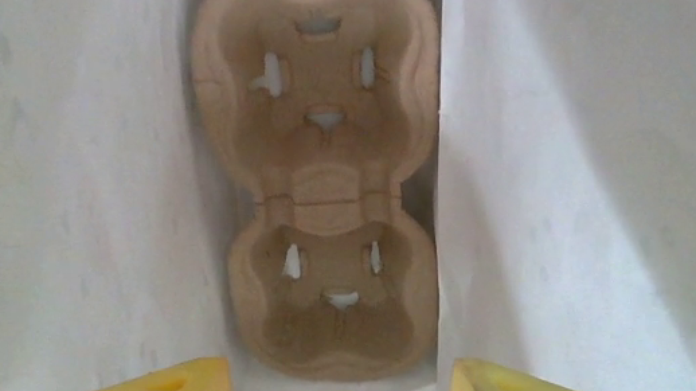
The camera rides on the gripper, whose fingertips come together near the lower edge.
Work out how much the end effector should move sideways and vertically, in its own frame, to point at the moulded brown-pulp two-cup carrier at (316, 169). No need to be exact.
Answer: Left 1cm and down 3cm
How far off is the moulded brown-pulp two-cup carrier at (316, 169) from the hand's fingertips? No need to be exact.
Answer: Approx. 16cm
